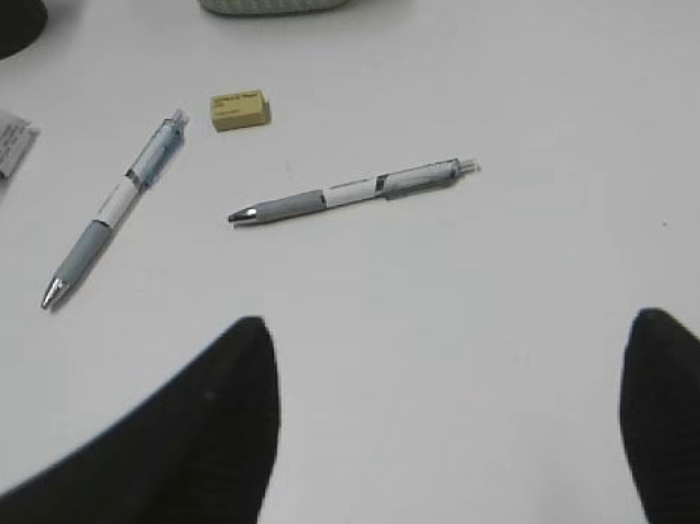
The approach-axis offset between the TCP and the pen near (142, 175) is 309 millimetres.
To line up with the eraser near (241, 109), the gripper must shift left.
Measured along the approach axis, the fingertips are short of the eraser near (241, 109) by 352 millimetres.
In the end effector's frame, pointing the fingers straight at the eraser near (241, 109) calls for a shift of 126 millimetres left and 57 millimetres down.
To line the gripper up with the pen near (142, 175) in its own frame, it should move 176 millimetres left and 84 millimetres down.
